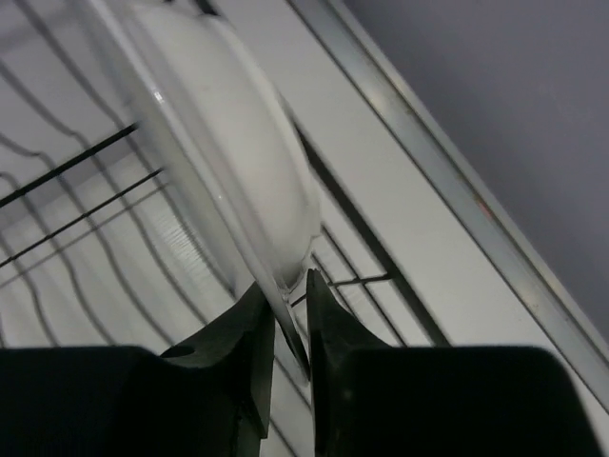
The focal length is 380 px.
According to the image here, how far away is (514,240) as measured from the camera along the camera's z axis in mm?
326

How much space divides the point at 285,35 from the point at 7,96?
0.715ft

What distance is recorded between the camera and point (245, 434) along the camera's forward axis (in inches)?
2.66

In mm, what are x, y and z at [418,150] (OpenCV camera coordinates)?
(97, -69, 325)

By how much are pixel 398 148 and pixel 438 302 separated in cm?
13.1

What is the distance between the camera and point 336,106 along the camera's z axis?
314mm

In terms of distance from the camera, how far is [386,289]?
0.968 ft

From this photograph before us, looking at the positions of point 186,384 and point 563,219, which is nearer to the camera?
point 186,384

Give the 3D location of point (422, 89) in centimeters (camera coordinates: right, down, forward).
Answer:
(10.2, -12.4, 32.8)

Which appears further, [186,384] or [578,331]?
[578,331]

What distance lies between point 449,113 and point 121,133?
0.268 metres

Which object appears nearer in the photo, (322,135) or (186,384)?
(186,384)

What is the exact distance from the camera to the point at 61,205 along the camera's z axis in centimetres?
27.1

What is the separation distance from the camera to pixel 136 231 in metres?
0.278

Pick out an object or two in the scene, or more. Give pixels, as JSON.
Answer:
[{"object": "plain white round ceramic plate", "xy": [228, 124]}]

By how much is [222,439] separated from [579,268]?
347mm

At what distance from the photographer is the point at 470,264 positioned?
309mm

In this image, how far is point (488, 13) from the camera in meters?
0.241
